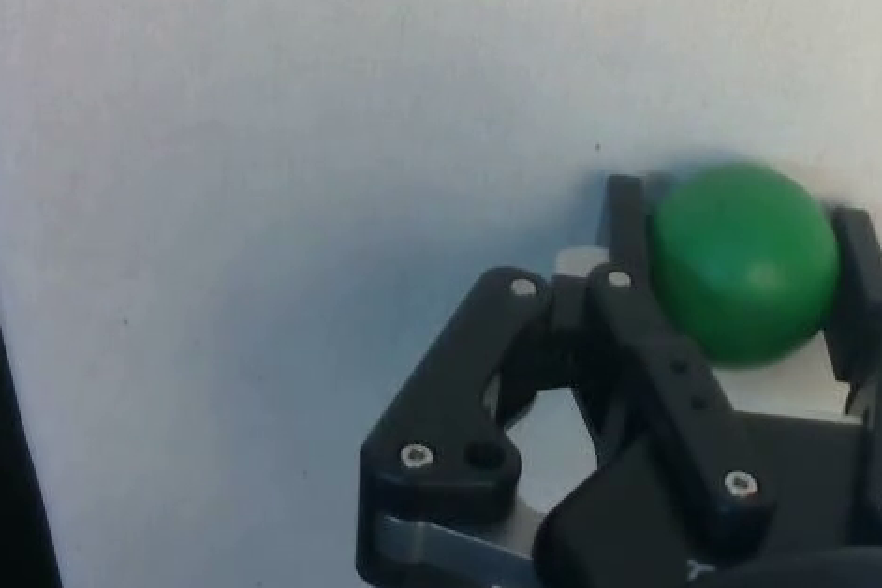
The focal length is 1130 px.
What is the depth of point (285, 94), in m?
0.24
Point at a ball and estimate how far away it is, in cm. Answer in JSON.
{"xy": [740, 263], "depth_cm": 21.6}
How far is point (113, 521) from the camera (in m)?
0.34
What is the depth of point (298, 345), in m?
0.29
